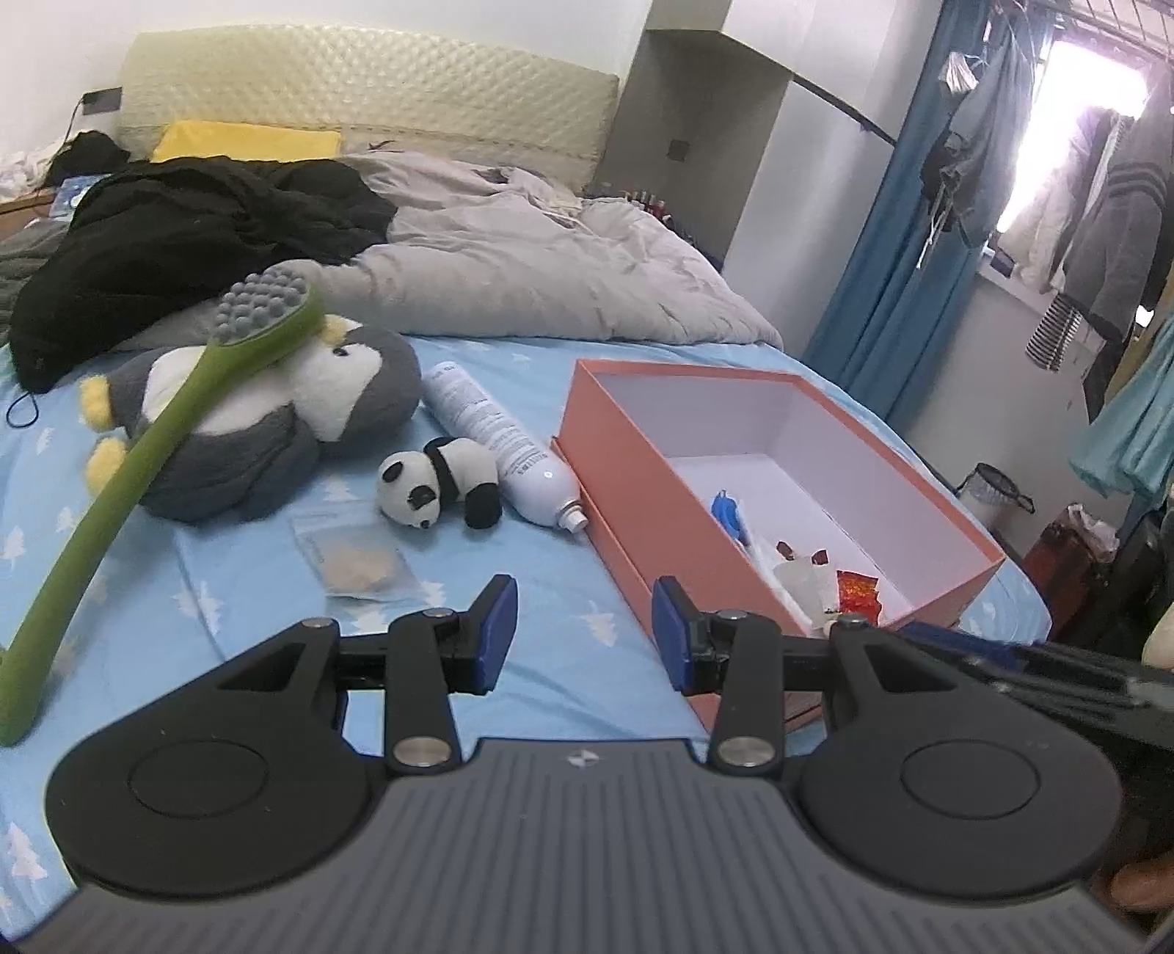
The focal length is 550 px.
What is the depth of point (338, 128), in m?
1.467
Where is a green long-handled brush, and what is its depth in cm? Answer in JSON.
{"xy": [271, 312], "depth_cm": 37.3}
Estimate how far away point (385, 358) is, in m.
0.463
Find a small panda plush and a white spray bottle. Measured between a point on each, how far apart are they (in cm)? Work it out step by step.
Small panda plush: pixel (454, 468), depth ≈ 44.2 cm
White spray bottle: pixel (540, 485), depth ≈ 46.3 cm
Gap across the image ≈ 7.0 cm
Depth gap = 46.3 − 44.2 = 2.1 cm
Straight-line distance = √(gap across the image² + depth gap²) = √(7.0² + 2.1²) = 7.3 cm
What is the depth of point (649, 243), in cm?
119.9
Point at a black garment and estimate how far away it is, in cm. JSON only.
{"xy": [156, 240], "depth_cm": 43.1}
